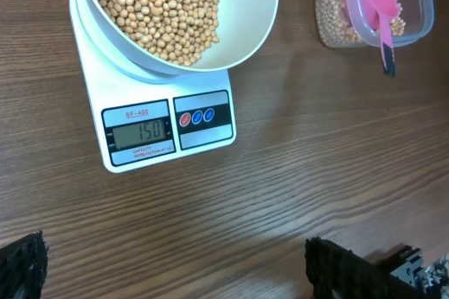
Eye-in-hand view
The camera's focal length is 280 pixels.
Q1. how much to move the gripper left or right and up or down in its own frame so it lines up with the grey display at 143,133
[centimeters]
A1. The gripper should go 3.9 centimeters left and 3.3 centimeters down.

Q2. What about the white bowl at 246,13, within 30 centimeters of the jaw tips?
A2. yes

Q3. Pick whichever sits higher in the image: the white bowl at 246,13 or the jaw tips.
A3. In the image, the white bowl at 246,13 appears higher than the jaw tips.

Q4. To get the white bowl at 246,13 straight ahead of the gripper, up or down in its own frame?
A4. In gripper coordinates, the vertical direction toward the white bowl at 246,13 is up.

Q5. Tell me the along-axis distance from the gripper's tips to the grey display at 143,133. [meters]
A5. Roughly 0.185 meters ahead of the tips.

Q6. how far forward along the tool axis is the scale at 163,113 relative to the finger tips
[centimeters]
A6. Roughly 20.0 centimeters.

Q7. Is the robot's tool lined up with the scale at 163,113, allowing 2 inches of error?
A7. yes

